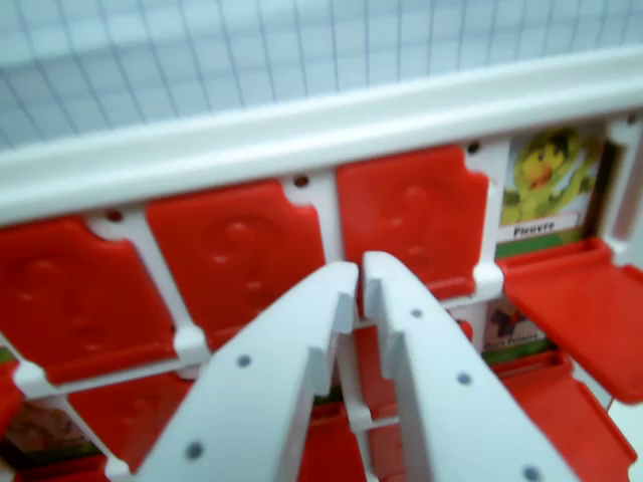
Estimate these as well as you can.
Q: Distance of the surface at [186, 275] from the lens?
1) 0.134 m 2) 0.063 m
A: 2)
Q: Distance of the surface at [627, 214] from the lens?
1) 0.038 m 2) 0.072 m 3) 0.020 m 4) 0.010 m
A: 2)
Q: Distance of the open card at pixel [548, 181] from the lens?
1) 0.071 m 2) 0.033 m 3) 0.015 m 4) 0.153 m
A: 1)
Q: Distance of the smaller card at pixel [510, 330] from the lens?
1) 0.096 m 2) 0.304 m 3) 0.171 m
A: 1)
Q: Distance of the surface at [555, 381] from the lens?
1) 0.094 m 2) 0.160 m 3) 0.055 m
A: 1)
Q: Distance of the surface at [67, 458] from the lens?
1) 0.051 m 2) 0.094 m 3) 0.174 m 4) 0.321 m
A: 2)
